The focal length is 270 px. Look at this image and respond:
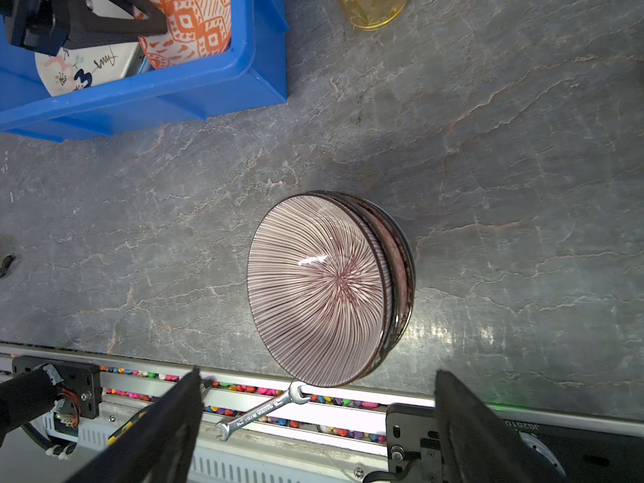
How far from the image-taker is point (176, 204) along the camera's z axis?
330 millimetres

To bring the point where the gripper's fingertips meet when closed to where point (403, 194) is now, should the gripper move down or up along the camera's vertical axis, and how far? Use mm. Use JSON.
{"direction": "up", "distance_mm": 88}

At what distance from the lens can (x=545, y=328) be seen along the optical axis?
221 millimetres

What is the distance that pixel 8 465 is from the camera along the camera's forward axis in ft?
1.58

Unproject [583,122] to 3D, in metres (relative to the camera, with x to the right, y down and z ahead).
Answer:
(0.196, -0.084, 0.204)

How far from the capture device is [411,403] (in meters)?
0.26

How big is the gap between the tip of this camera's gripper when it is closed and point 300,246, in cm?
10.0

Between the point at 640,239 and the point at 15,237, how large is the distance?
2.553 ft

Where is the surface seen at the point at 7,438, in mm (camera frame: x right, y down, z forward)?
(-549, 321, 477)

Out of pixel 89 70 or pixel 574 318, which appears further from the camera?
pixel 89 70

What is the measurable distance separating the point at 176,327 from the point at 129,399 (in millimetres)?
139

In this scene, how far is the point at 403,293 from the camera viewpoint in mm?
161

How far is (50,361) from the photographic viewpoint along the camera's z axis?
0.42m

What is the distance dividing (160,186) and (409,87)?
0.30m

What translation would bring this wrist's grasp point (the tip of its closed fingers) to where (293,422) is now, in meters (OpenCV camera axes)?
(-0.029, 0.137, 0.207)

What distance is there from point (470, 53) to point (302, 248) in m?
0.21

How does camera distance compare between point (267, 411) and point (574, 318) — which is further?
point (267, 411)

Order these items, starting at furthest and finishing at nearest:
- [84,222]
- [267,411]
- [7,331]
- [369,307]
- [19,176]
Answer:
[7,331]
[19,176]
[84,222]
[267,411]
[369,307]

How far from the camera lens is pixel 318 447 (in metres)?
0.29

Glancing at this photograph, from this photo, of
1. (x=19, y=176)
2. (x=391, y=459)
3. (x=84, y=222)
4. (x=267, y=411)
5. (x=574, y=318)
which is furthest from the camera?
(x=19, y=176)

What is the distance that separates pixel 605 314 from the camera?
20.9 cm

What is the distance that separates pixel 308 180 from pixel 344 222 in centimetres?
12.6

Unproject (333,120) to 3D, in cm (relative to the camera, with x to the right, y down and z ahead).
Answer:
(1.1, -11.1, 26.2)

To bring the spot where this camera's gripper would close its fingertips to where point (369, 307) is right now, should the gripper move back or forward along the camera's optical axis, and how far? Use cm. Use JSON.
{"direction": "forward", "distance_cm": 5.9}

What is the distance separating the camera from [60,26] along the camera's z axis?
187 mm

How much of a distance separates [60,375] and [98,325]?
0.338 feet

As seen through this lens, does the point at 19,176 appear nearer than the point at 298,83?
No
